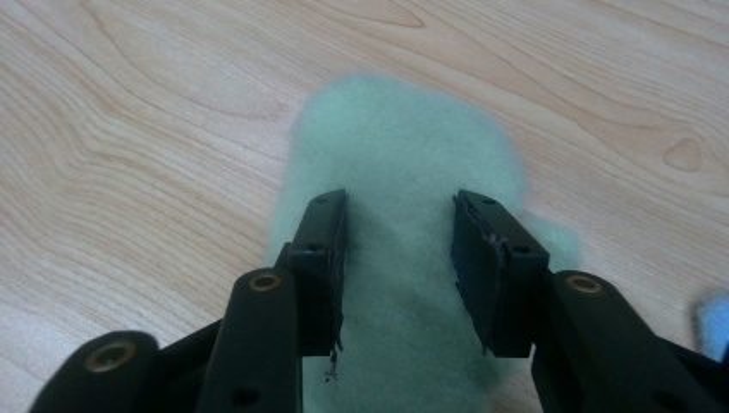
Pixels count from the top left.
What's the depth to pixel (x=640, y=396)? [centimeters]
4.6 cm
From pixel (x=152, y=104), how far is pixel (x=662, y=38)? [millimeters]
197 mm
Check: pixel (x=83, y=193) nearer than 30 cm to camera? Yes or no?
yes
